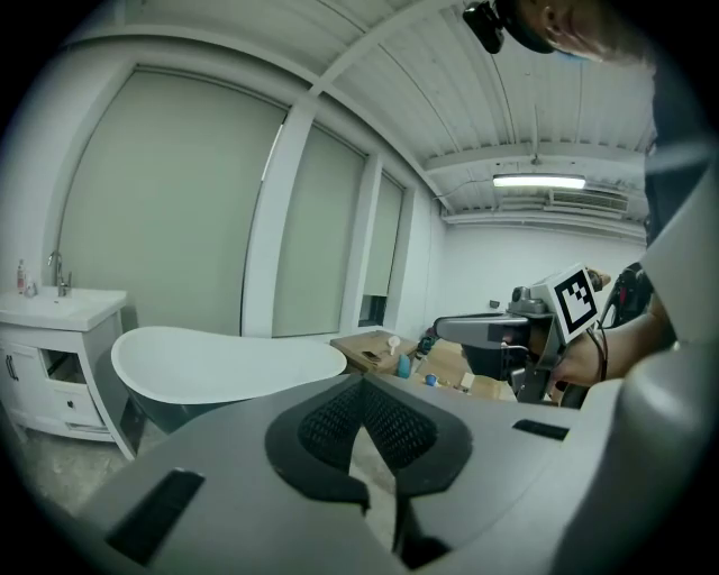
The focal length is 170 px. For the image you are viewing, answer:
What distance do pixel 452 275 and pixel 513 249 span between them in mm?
1249

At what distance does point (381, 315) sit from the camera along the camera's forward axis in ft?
8.238

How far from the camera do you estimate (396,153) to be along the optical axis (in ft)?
6.006

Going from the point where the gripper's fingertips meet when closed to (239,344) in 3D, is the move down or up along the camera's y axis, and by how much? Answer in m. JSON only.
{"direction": "down", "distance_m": 0.333}

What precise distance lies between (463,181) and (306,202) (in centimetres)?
244.2

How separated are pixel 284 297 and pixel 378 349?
0.913 metres

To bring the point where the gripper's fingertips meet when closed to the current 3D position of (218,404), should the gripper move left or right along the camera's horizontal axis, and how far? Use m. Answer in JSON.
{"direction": "left", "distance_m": 0.508}

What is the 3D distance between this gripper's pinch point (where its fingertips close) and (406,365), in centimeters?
127.5

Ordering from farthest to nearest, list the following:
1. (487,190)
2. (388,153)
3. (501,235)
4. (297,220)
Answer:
(501,235)
(487,190)
(388,153)
(297,220)

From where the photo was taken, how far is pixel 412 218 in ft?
7.457

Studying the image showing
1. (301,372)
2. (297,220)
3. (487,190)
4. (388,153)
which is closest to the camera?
(301,372)

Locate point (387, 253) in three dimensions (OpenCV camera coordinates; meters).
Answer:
(0.389, -0.481, 2.313)

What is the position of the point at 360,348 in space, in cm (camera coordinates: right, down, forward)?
(0.8, 46.6, 125.4)

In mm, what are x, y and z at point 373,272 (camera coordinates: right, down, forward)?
(188, -201, 2186)

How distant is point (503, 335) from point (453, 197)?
3475mm

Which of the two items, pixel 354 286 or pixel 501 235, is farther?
pixel 501 235

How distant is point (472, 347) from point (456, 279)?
3.375 meters

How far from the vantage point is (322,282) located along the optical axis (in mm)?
1674

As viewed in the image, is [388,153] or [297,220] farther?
[388,153]

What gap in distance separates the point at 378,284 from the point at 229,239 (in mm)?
1753

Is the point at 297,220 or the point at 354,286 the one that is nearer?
the point at 297,220

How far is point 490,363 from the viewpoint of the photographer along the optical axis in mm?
157

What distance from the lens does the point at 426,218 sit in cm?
254.2

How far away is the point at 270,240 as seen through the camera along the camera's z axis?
1138mm

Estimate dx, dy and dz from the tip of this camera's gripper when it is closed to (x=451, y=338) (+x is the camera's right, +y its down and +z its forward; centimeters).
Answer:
(9.5, 0.4, 6.2)

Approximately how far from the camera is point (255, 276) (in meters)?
1.104

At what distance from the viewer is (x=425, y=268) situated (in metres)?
2.695
